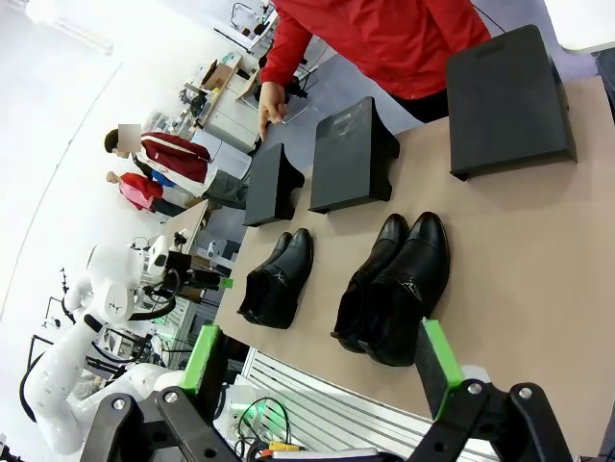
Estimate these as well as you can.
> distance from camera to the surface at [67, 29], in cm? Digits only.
389
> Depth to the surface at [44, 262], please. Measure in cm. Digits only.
370
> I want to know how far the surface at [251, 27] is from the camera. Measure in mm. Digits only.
4439
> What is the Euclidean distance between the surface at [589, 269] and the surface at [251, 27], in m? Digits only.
5.29
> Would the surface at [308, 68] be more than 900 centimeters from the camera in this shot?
no
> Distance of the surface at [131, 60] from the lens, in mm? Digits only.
4616
